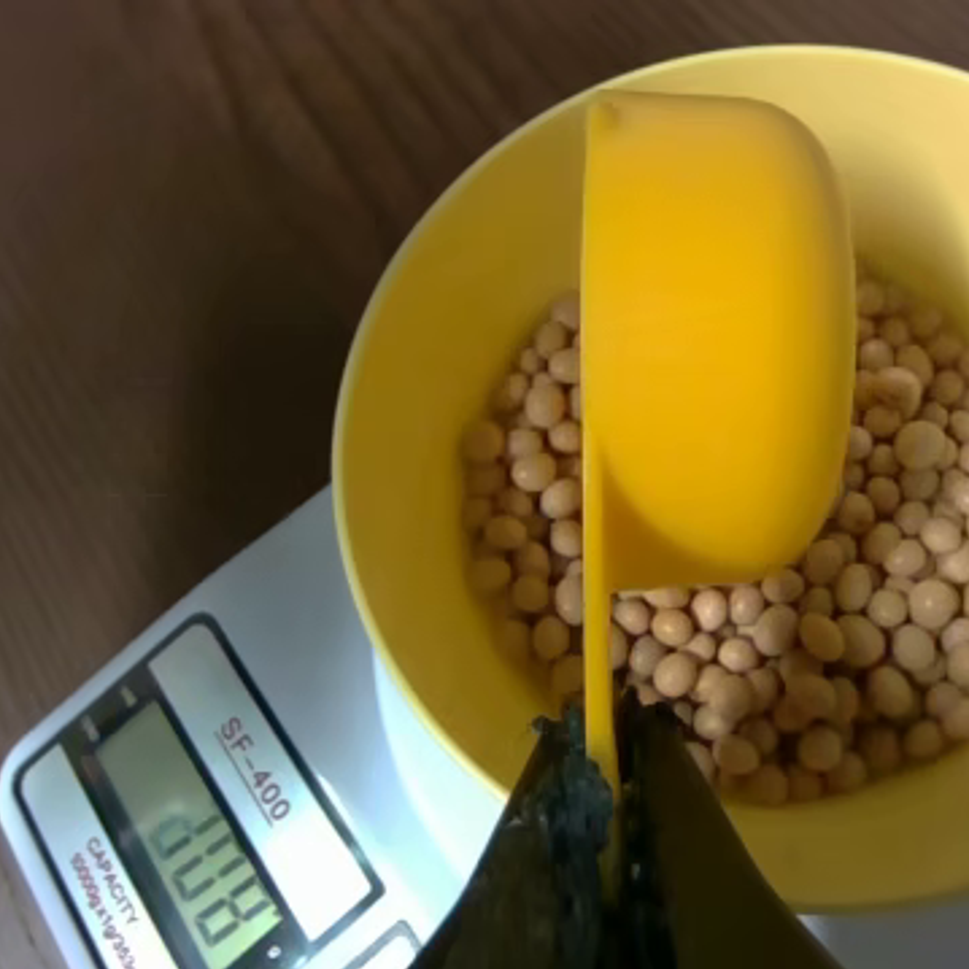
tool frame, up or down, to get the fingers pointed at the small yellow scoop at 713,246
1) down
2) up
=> 2) up
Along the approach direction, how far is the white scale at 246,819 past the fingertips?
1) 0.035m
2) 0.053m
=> 2) 0.053m
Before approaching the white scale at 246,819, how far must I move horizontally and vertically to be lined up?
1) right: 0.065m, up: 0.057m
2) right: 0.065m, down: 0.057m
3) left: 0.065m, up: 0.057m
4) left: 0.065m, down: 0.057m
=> 4) left: 0.065m, down: 0.057m
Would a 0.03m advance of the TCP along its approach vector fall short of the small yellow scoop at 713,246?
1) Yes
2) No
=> 2) No
